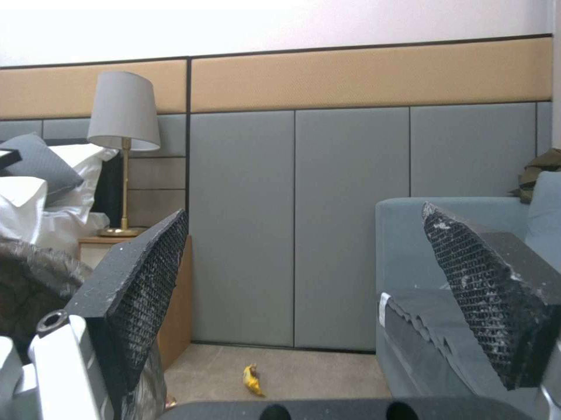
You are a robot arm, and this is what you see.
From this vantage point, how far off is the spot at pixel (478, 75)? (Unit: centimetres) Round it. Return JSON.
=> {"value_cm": 116}
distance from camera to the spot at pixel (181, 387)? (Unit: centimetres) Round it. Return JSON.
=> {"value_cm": 101}
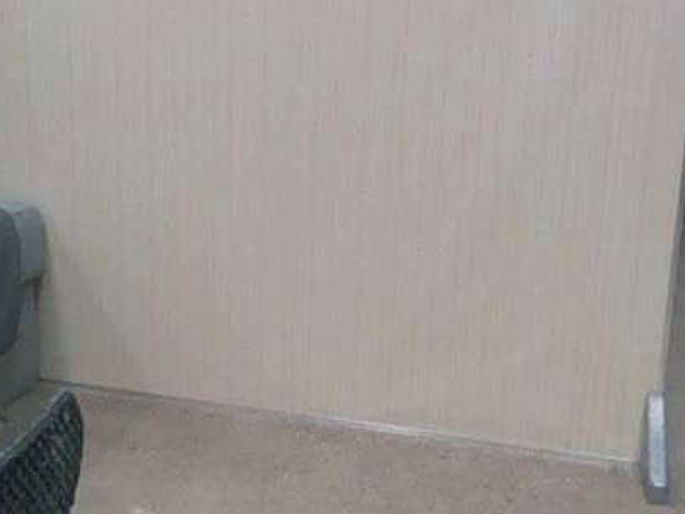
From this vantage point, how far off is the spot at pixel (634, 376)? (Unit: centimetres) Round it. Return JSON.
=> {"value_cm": 135}
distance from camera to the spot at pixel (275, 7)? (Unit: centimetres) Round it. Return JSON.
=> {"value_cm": 140}
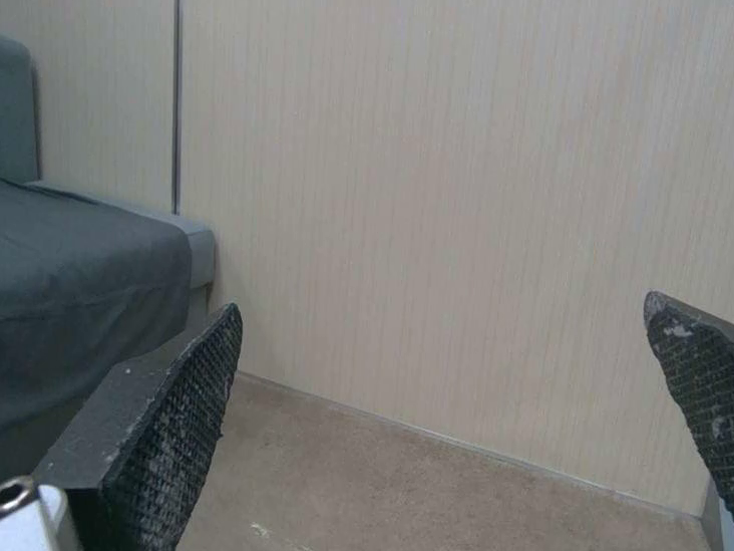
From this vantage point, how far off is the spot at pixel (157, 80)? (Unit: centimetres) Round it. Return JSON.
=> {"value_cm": 115}
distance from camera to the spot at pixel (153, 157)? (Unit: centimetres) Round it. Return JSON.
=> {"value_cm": 119}
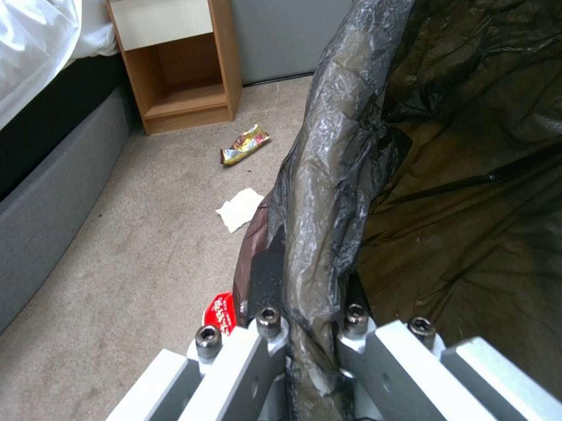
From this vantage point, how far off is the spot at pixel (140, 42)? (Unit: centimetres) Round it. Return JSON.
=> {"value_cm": 108}
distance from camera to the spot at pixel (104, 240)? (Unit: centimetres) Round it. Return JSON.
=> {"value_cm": 82}
